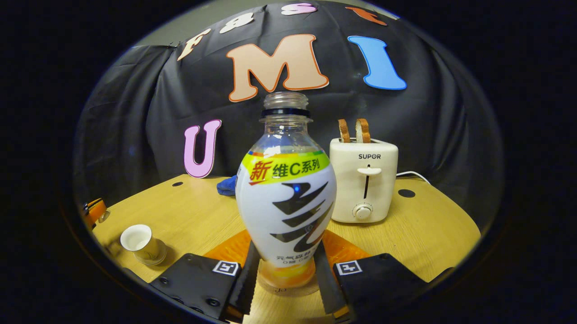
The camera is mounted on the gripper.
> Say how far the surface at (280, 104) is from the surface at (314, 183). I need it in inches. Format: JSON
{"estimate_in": 2.2}
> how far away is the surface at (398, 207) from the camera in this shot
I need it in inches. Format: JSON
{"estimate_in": 10.6}
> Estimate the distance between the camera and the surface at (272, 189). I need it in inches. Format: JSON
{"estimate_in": 2.4}
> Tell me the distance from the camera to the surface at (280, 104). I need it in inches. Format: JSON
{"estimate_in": 3.1}
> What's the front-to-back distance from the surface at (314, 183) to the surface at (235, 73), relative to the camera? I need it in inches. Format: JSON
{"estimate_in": 15.9}
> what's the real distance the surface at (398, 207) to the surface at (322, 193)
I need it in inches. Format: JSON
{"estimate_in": 13.4}
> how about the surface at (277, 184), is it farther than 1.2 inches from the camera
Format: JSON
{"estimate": true}
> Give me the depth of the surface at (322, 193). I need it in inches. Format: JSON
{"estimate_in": 2.7}
